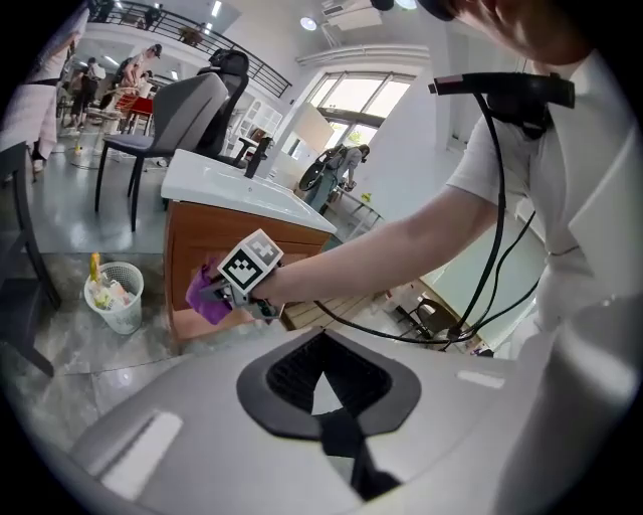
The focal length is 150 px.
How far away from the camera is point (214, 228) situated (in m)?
0.32

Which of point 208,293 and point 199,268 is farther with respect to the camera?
point 199,268

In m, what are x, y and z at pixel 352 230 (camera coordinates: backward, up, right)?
(-2.770, 0.466, 0.575)

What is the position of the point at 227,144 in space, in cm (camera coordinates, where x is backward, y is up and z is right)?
(-92.5, 88.3, -74.1)

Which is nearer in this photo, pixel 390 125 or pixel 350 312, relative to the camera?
pixel 350 312

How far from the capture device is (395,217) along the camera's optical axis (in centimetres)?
254.7

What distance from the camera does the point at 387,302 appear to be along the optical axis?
7.404ft

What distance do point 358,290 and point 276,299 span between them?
14.7 centimetres

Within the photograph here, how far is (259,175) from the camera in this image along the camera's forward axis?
296.5cm

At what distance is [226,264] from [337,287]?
0.598 ft

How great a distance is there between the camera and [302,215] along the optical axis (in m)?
0.53

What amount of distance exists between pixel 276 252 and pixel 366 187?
3051mm

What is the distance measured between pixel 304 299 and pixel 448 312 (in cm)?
201.5

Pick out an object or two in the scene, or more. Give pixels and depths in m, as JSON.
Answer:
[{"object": "cloth", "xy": [198, 294], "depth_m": 0.278}]

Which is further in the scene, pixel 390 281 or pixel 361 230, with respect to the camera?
pixel 361 230

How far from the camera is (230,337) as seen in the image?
30.08 inches

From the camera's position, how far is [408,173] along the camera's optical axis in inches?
92.52

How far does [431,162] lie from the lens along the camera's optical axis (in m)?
2.10
